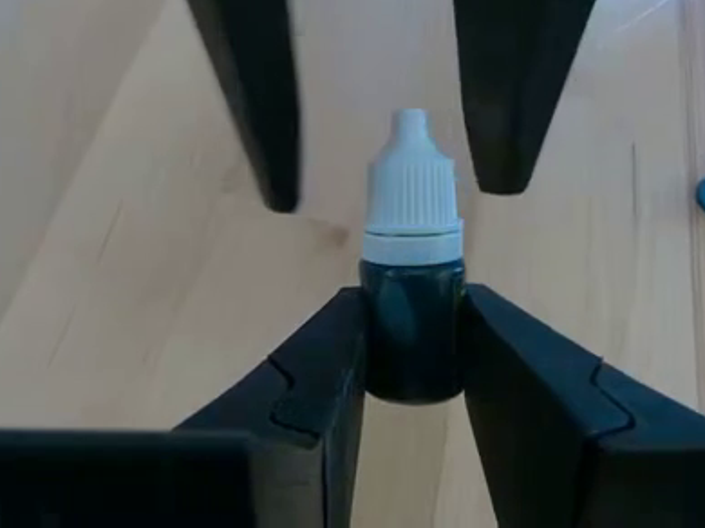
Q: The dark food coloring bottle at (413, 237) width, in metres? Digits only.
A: 0.017
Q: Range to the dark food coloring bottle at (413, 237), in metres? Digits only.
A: 0.096
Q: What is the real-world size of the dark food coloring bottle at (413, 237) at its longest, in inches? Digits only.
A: 2.0
